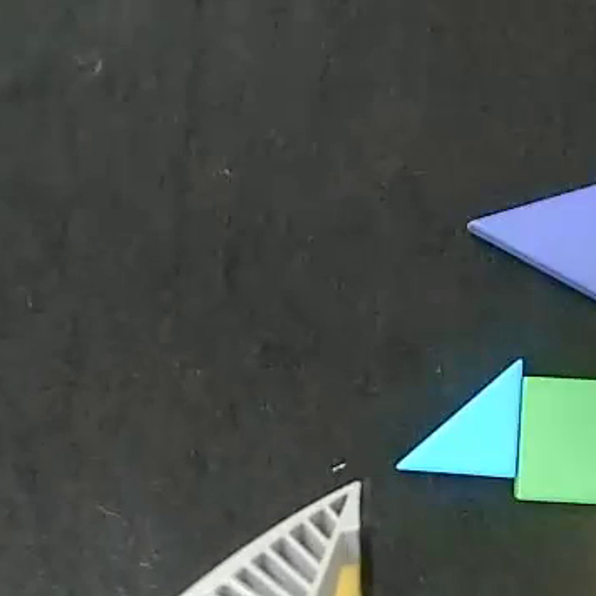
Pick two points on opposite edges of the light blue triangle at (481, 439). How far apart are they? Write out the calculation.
Actual span ≈ 2.4 cm
Edges: (457, 412), (513, 476)
Apparent span = √((513 − 457)² + (476 − 412)²) = 85 px
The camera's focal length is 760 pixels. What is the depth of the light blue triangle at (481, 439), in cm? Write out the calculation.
Distance from the camera = focal length × actual span / apparent span = 760 × 2.4 / 85 = 21.5 cm
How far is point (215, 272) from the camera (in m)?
0.222
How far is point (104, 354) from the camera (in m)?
0.223
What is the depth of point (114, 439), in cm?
22.3
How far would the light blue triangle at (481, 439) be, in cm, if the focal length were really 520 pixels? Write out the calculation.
Distance from the camera = focal length × actual span / apparent span = 520 × 2.4 / 85 = 14.7 cm
